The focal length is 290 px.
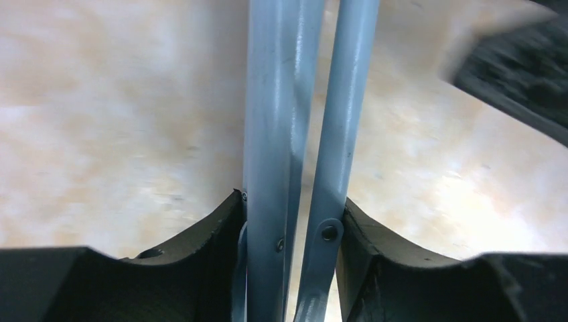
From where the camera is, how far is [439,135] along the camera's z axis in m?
0.160

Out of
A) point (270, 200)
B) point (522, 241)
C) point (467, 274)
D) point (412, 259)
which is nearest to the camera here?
point (467, 274)

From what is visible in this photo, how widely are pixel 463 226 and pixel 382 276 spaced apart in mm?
144

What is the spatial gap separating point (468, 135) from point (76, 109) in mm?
201

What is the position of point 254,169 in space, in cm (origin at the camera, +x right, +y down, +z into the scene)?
(-1.1, 0.3, 8.9)

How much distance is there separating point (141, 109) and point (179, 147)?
24 mm

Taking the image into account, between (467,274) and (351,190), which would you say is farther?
(351,190)

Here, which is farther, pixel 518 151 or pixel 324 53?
pixel 518 151

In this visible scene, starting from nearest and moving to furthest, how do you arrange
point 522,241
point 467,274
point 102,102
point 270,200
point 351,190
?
point 467,274
point 270,200
point 102,102
point 351,190
point 522,241

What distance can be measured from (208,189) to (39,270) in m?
0.119

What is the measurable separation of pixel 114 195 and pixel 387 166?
145 millimetres

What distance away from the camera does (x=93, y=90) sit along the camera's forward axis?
129 mm

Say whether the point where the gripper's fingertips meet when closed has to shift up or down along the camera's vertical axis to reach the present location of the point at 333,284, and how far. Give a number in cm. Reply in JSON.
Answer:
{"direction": "down", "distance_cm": 5.8}

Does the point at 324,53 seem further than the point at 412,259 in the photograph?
Yes

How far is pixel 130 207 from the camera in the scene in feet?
0.486

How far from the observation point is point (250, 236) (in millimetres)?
97

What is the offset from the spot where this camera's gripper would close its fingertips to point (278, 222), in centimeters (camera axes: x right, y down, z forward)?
(-0.3, 0.1, -5.4)

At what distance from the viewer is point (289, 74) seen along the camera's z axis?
0.274ft

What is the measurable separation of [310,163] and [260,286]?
0.234ft

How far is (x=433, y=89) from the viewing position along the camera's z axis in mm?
151

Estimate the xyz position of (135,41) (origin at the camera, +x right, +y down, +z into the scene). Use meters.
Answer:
(-0.067, -0.052, 0.125)

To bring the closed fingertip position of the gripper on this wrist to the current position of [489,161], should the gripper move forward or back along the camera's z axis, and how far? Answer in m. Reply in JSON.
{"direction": "forward", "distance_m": 0.020}

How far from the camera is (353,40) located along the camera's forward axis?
0.087 meters

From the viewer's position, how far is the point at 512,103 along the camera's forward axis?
0.227 ft

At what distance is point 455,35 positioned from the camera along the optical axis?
0.144 metres

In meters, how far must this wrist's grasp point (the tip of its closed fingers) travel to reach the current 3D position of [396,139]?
0.067

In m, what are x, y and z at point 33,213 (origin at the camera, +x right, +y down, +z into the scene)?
(-0.127, 0.026, 0.142)
